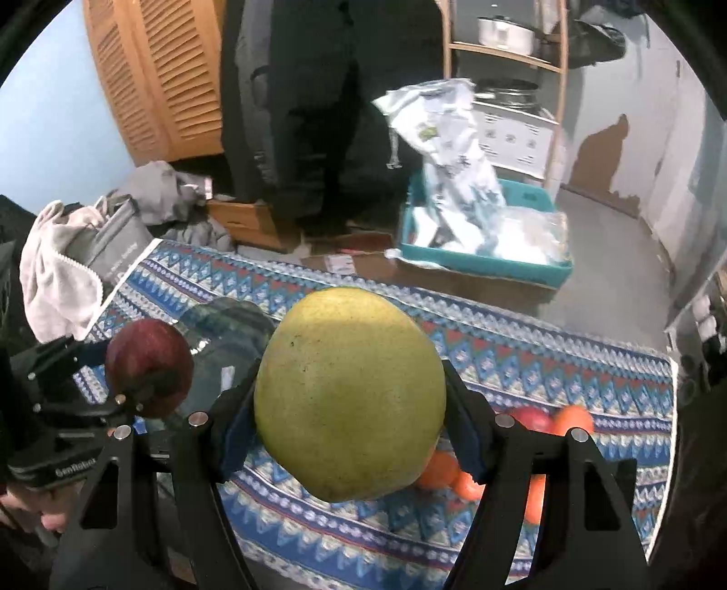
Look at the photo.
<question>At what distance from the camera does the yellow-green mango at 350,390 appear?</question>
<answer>78 millimetres</answer>
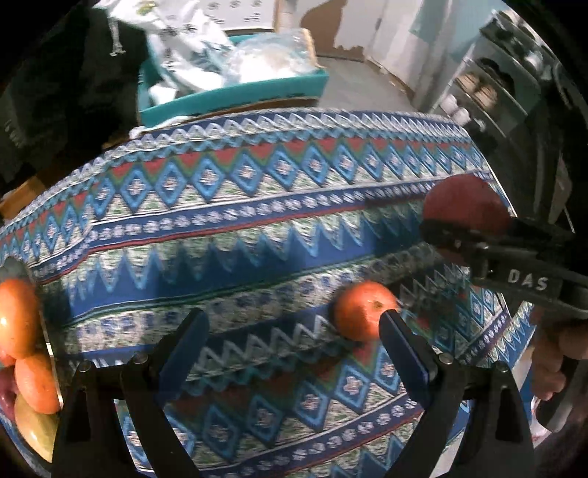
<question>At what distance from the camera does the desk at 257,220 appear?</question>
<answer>191 millimetres</answer>
